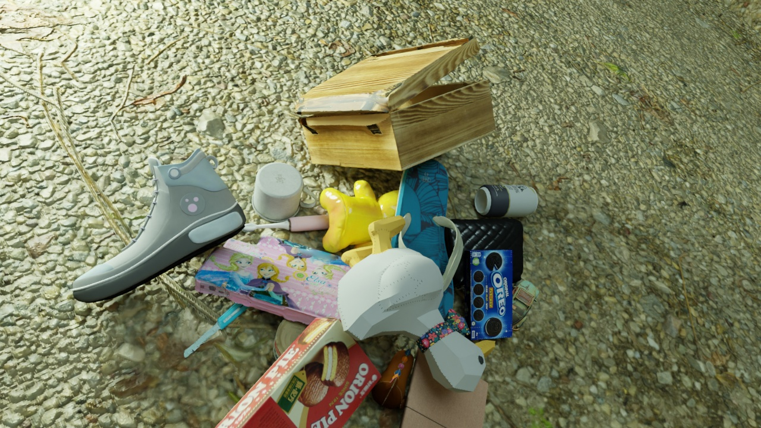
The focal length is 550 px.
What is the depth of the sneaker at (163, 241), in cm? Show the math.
Edges: (72, 292), (239, 204)
True size parallel to the image plane ≈ 27.3 cm
Size in pixels = sqrt((239 - 72)^2 + (292 - 204)^2) = 189 px
Distance = focal length * true size / size in pixels = 550 * 27.3 / 189 = 79.4 cm
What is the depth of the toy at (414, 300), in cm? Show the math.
Edges: (443, 216), (444, 387)
True size parallel to the image plane ≈ 24.4 cm
Size in pixels = sqrt((444 - 443)^2 + (387 - 216)^2) = 171 px
Distance = focal length * true size / size in pixels = 550 * 24.4 / 171 = 78.5 cm
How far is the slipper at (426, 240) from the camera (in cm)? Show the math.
Edges: (437, 160), (443, 317)
True size parallel to the image plane ≈ 25.5 cm
Size in pixels = sqrt((443 - 437)^2 + (317 - 160)^2) = 157 px
Distance = focal length * true size / size in pixels = 550 * 25.5 / 157 = 89.3 cm
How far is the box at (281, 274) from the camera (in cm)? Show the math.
Edges: (196, 273), (339, 316)
True size parallel to the image plane ≈ 23.3 cm
Size in pixels = sqrt((339 - 196)^2 + (316 - 273)^2) = 149 px
Distance = focal length * true size / size in pixels = 550 * 23.3 / 149 = 86.0 cm
